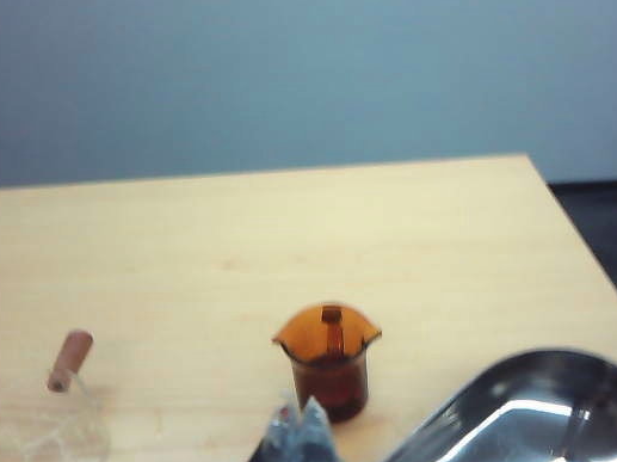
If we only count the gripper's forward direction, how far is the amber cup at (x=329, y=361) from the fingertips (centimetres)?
about 17.9 centimetres
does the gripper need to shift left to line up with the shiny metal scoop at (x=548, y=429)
nope
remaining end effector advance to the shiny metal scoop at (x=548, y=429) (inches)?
about 5.9 inches
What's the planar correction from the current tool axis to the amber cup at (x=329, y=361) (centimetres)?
0.9 centimetres left; 18.3 centimetres down
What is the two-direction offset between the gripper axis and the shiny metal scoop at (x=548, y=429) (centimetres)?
12.4 centimetres right; 20.4 centimetres down
